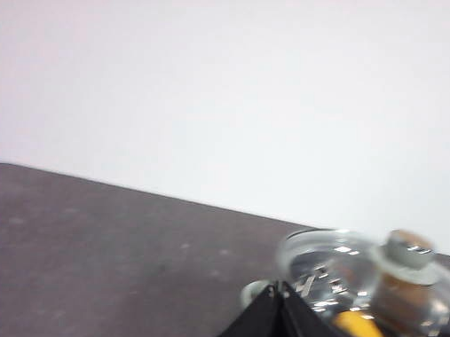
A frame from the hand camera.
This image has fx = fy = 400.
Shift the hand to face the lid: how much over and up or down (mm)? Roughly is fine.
right: 119, down: 206
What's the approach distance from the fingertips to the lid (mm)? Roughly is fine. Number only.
311
